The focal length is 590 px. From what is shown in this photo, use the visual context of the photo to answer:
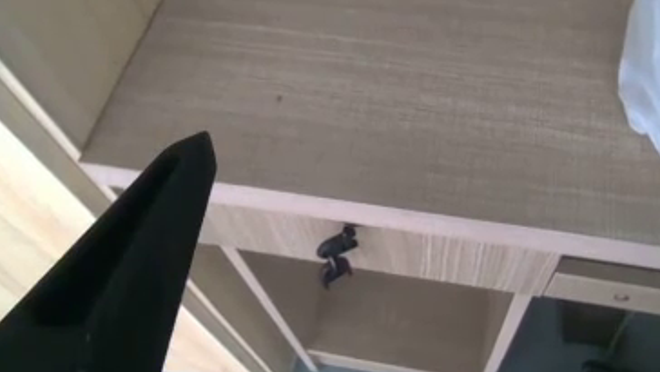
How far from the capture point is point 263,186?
377 millimetres

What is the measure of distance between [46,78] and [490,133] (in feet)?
0.90

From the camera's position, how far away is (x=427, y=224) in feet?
1.20

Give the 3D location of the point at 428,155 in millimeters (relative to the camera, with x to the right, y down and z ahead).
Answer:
(64, -19, 374)

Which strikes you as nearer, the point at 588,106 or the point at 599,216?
the point at 599,216

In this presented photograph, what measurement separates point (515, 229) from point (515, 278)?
0.386ft

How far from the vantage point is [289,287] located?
788mm

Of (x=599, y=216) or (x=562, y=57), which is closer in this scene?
(x=599, y=216)

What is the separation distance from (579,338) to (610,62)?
2.434ft

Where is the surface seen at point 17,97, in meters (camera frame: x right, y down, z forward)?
(-0.176, -0.051, 0.353)

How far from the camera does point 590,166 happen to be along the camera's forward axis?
0.36 m

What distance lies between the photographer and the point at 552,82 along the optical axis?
39.3 cm

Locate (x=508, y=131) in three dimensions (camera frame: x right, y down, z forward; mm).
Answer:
(117, -35, 377)

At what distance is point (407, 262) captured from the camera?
0.47m

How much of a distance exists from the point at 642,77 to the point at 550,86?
0.06 metres

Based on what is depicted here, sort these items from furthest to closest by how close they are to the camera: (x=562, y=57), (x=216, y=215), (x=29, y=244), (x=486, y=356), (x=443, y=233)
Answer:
(x=486, y=356) → (x=29, y=244) → (x=216, y=215) → (x=562, y=57) → (x=443, y=233)

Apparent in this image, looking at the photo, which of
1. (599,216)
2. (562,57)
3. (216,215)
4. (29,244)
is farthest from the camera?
(29,244)

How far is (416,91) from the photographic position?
40.1 cm

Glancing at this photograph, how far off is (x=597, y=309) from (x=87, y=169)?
0.92 m

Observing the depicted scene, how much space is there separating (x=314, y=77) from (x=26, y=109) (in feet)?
0.58

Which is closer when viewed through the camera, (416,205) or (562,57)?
(416,205)

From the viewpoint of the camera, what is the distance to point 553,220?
1.118ft

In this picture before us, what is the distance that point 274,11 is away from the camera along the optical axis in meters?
0.46
